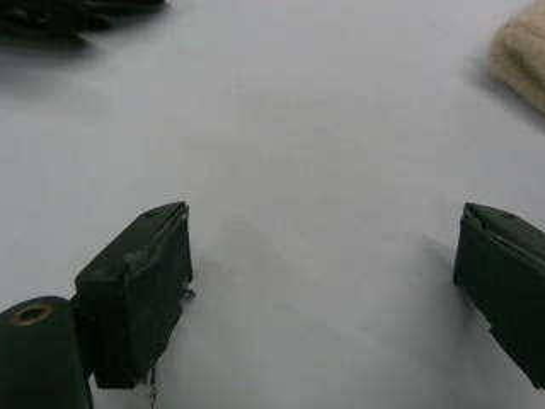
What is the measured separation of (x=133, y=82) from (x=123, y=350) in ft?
0.366

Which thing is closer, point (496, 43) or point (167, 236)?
point (167, 236)

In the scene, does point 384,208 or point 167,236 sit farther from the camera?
point 384,208

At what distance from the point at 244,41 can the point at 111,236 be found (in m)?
0.095

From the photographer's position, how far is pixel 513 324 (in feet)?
0.226

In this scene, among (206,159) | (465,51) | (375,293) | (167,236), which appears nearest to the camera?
(167,236)

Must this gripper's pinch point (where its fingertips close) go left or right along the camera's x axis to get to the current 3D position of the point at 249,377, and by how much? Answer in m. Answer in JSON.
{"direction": "left", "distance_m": 0.021}

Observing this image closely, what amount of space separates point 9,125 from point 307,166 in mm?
108

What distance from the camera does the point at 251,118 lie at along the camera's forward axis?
0.135 metres

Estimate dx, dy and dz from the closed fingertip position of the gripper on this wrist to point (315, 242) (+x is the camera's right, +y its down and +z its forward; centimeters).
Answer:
(-0.2, 0.5, 0.0)

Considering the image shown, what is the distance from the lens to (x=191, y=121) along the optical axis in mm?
135

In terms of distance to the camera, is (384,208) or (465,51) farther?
(465,51)

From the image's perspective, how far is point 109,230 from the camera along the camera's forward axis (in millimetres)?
116

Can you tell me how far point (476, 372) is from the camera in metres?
0.094

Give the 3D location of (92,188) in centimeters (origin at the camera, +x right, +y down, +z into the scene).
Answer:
(-5.8, -0.5, 12.3)

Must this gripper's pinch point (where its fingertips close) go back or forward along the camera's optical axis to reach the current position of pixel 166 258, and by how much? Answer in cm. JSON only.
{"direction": "back", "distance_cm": 3.5}

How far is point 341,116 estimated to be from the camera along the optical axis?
0.135m

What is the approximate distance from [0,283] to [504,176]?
6.30 inches

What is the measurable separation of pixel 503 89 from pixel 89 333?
0.520ft

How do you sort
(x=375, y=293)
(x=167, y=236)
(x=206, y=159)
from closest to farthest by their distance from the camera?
(x=167, y=236), (x=375, y=293), (x=206, y=159)

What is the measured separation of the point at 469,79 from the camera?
14.3 centimetres

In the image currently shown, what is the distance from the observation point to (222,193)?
0.396 ft

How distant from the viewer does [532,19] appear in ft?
0.410

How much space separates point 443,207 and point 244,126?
2.88 inches

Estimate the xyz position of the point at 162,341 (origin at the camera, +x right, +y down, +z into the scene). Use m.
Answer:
(-0.022, 0.028, 0.075)

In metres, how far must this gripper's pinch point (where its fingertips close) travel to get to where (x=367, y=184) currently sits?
0.023

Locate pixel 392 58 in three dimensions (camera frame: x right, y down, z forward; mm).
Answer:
(49, -60, 149)
